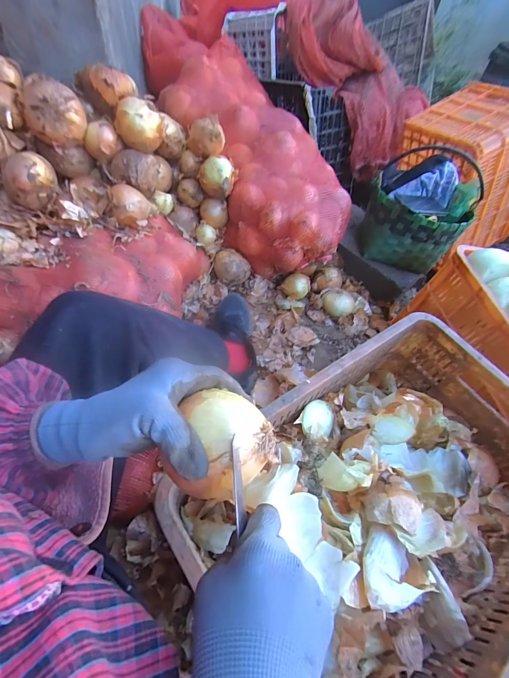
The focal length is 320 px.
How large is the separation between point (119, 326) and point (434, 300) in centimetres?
71.5

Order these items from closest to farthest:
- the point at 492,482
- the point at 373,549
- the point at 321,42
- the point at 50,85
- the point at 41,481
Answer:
the point at 41,481, the point at 373,549, the point at 492,482, the point at 50,85, the point at 321,42

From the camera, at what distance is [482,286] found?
649 millimetres

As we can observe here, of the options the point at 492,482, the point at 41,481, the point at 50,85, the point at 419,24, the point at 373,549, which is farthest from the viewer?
the point at 419,24

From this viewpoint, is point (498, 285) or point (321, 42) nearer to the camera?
point (498, 285)

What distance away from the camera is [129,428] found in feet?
0.771

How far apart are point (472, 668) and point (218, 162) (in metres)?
0.930

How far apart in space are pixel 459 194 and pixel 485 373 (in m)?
0.564

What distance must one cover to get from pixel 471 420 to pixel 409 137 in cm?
94.6

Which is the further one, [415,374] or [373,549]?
[415,374]

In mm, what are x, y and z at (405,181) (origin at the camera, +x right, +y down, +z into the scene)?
(399, -416, 838)

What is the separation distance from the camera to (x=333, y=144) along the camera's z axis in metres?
1.049

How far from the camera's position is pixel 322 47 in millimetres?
933

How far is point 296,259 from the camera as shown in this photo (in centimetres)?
82.0

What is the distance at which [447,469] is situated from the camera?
1.676 ft

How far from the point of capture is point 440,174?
0.840 metres

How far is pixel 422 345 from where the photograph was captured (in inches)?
22.68

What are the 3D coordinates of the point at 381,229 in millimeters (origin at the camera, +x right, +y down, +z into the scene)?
(347, -299, 864)

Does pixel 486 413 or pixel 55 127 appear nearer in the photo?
pixel 486 413

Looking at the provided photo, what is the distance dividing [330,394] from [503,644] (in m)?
0.325

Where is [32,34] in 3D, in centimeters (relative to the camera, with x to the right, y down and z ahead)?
(-45.8, -63.0, 65.4)

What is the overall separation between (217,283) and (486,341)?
625mm

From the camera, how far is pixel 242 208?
31.49 inches
